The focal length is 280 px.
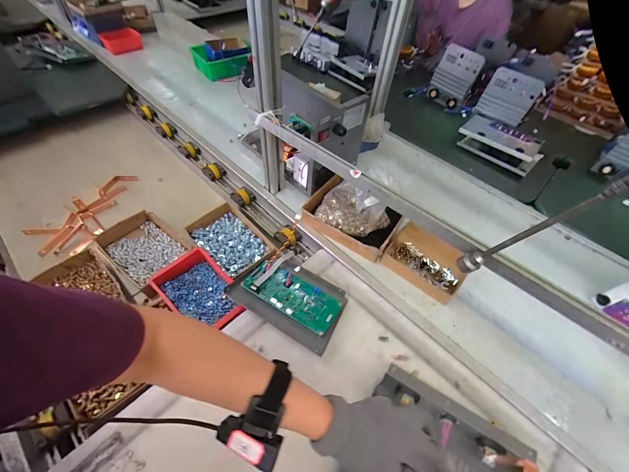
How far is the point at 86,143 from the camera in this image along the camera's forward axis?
1042 mm

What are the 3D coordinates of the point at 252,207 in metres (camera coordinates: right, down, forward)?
(-0.180, -0.083, 0.810)

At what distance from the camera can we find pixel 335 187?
2.311 ft

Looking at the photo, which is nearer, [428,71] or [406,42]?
[406,42]

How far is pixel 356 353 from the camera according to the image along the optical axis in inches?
21.50

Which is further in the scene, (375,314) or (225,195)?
(225,195)

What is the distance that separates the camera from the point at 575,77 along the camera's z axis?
1069 mm

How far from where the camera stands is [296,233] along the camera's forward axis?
74.1 centimetres

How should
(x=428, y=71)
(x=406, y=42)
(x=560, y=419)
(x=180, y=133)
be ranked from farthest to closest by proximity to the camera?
1. (x=428, y=71)
2. (x=406, y=42)
3. (x=180, y=133)
4. (x=560, y=419)

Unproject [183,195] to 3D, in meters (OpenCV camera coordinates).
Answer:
(-0.413, -0.126, 0.885)

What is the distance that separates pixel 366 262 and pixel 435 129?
755 mm

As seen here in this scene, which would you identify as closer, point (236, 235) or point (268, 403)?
point (268, 403)

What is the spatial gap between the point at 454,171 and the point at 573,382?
23.78 inches

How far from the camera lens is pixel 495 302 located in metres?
0.63

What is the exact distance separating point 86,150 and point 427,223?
1237 mm

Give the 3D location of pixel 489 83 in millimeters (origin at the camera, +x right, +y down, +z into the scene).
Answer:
(586, -512, 948)

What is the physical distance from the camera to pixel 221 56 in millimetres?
1002

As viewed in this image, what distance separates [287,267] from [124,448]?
1.327ft

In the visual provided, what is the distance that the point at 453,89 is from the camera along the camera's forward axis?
3.486ft

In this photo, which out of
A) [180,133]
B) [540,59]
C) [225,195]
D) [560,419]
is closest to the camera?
[560,419]

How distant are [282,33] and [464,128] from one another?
1.09 m

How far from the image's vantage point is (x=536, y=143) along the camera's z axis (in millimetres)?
892

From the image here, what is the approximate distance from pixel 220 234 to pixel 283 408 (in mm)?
550
